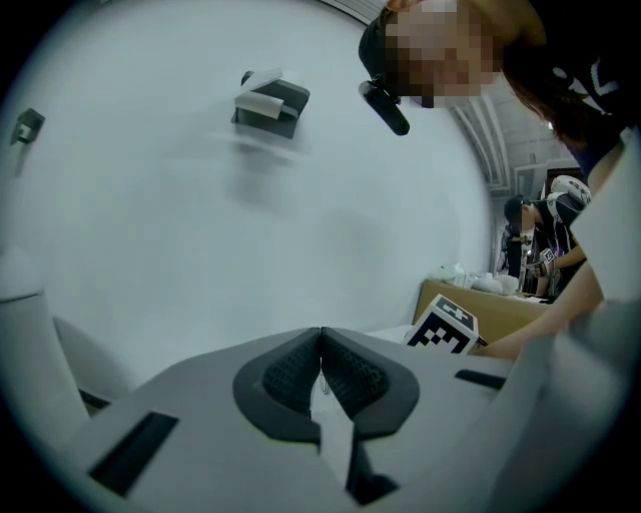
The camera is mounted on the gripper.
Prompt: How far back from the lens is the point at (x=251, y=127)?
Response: around 32.0cm

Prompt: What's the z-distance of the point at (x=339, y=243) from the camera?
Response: around 46.0cm

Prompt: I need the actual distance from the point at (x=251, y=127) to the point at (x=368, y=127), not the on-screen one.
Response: around 42.5cm

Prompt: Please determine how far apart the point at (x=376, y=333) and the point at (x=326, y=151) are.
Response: around 57.2cm

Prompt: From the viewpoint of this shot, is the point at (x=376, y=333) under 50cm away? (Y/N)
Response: Y

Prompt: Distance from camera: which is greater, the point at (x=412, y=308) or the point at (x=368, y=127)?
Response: the point at (x=412, y=308)

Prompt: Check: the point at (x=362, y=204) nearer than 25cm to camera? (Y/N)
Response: N

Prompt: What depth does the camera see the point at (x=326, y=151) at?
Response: around 41.4cm

